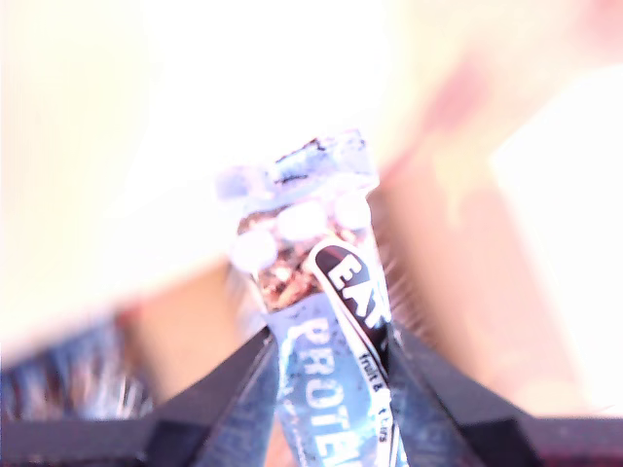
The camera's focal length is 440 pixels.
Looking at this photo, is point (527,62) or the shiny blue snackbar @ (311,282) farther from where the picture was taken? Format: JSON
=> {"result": "point (527,62)"}
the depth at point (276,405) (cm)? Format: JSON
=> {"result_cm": 13.1}
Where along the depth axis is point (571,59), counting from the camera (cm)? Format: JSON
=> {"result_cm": 28.6}
